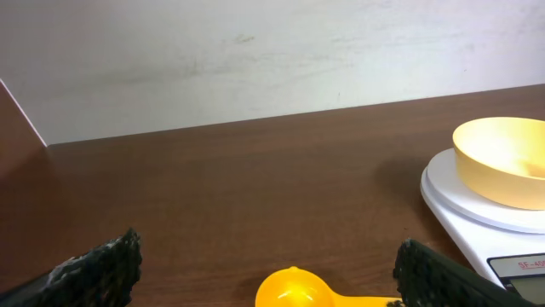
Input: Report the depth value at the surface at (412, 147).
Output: 443 mm
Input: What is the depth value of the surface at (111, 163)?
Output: 533 mm
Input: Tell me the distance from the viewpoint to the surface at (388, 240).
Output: 295 mm
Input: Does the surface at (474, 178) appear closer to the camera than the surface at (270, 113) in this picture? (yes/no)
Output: yes
